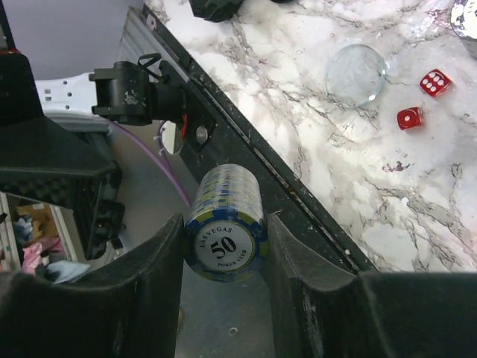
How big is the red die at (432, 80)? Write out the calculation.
True size: about 2.1 cm
Edges: (426, 74), (444, 92)
Size in pixels = sqrt((444 - 426)^2 + (92 - 74)^2) = 25 px
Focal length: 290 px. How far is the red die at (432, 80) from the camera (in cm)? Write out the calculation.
Depth = focal length * true size / size in pixels = 290 * 2.1 / 25 = 24.4 cm
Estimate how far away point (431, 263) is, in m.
0.273
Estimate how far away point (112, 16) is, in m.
0.635
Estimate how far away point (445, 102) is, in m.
0.253
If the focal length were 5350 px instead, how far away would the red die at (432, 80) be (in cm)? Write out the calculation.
Depth = focal length * true size / size in pixels = 5350 * 2.1 / 25 = 449.4 cm
